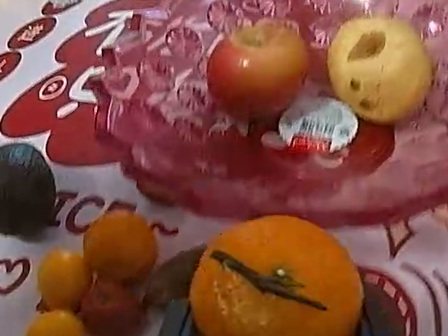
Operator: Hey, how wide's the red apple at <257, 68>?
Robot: 0.066m
